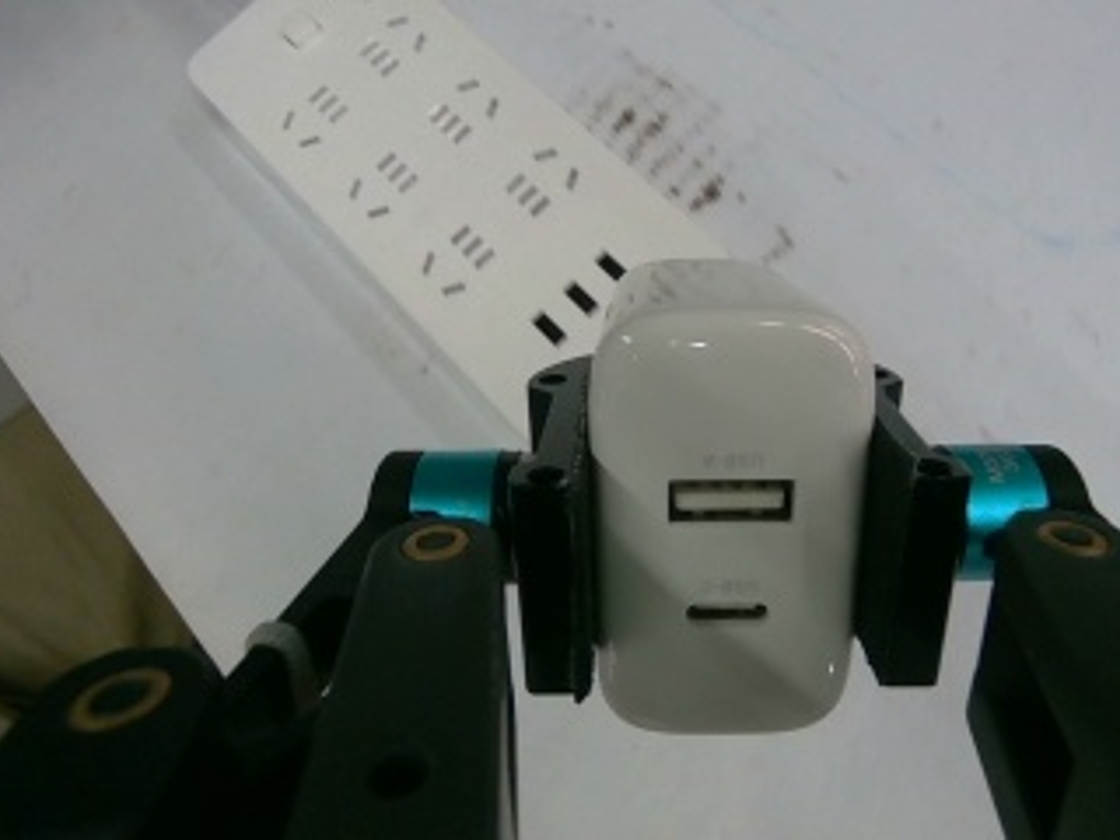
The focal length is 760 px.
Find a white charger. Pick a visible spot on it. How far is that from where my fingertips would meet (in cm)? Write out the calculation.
Where the fingertips would meet: pixel (692, 463), depth ≈ 11.2 cm
White charger: pixel (733, 376), depth ≈ 8.5 cm
Forward = object depth − fingertip depth = 8.5 − 11.2 = -2.7 cm
Right of the fingertips ≈ 0.2 cm
Down from the fingertips ≈ -1.1 cm
Total distance = √(forward² + right² + down²) = √((-2.7)² + 0.2² + (-1.1)²) = 2.9 cm
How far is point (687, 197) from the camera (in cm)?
27.6
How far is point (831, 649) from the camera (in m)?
0.094
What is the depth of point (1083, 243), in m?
0.251
